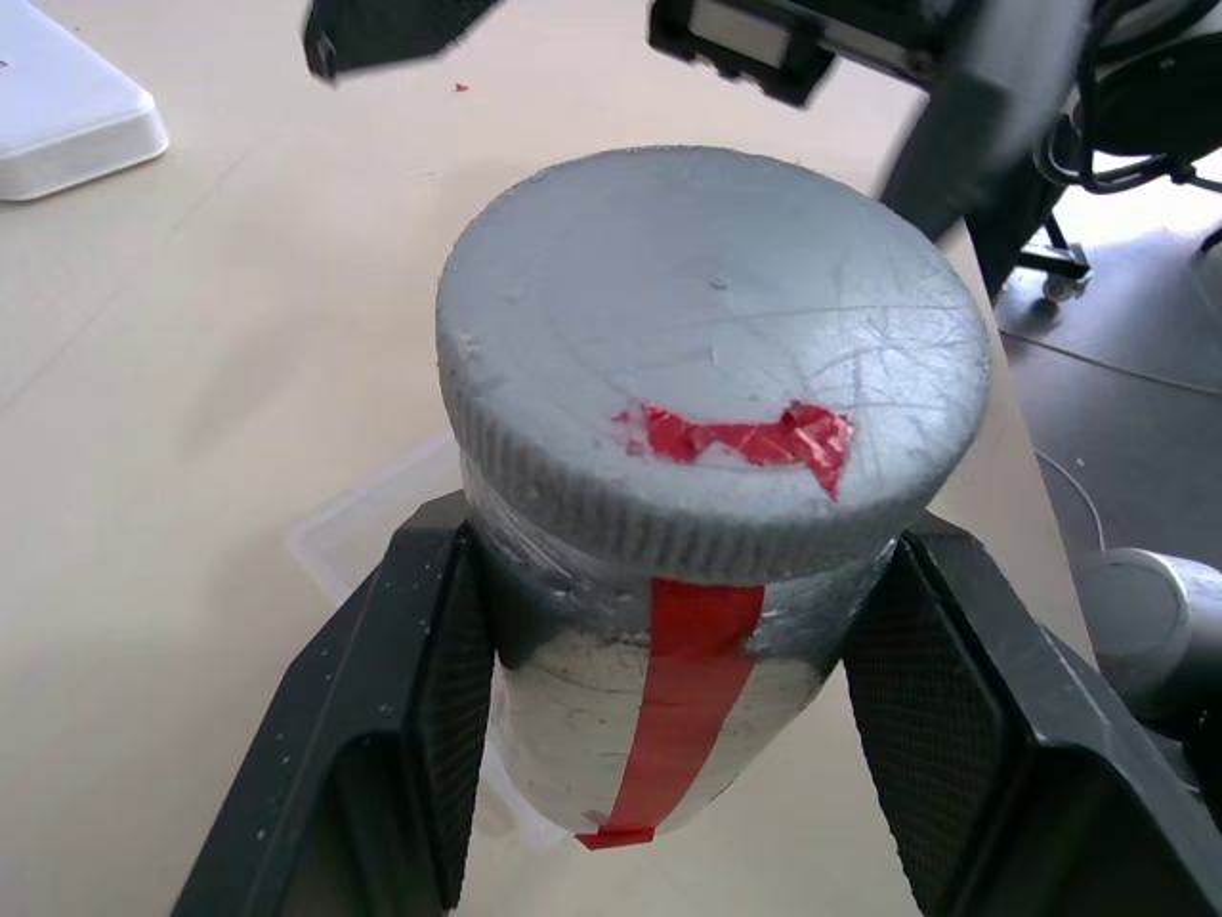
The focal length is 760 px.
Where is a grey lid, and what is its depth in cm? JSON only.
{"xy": [707, 285], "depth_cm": 6.7}
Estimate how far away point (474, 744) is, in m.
0.08
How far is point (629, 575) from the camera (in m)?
0.06
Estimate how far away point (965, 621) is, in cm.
6.7
